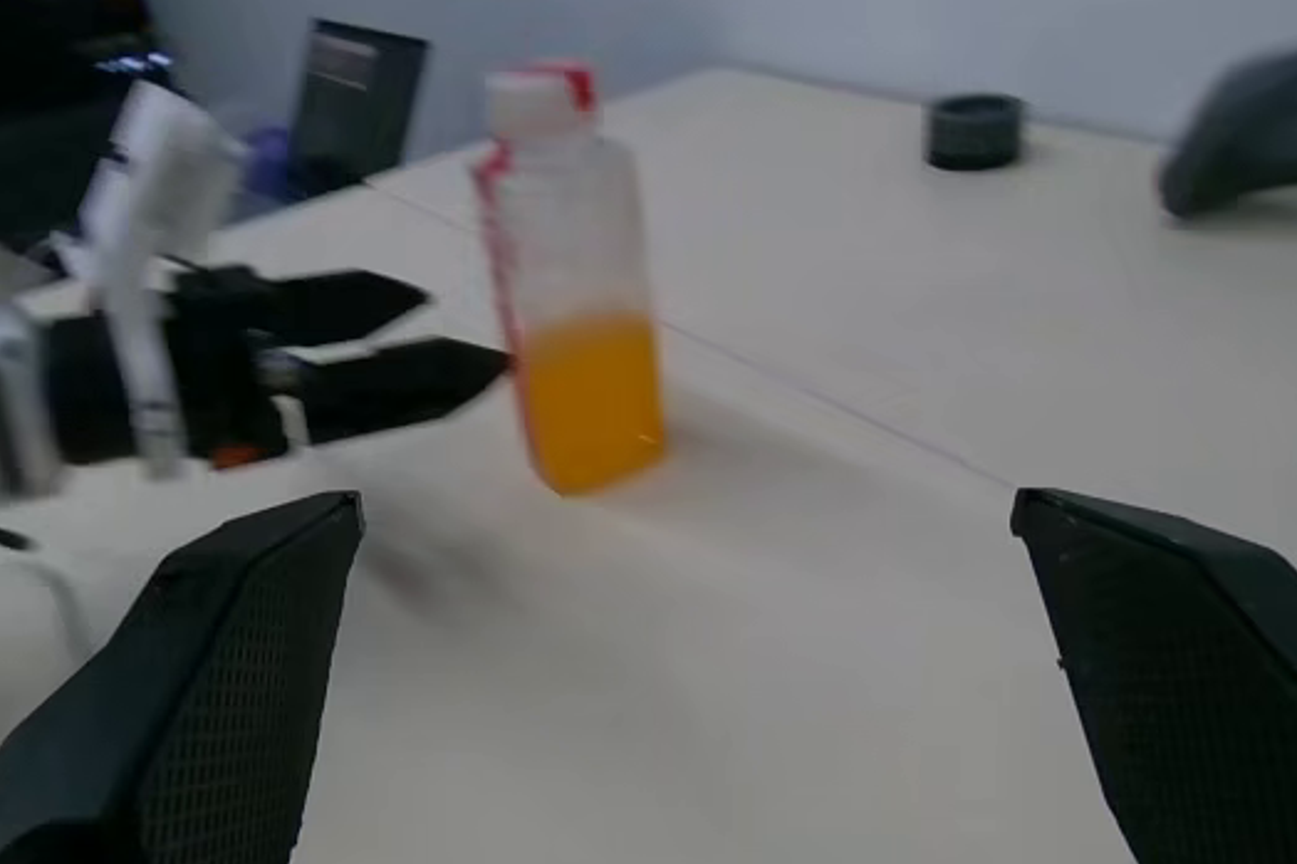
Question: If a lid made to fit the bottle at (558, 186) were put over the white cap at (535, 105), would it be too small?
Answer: no

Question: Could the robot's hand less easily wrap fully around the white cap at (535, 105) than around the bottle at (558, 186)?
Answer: no

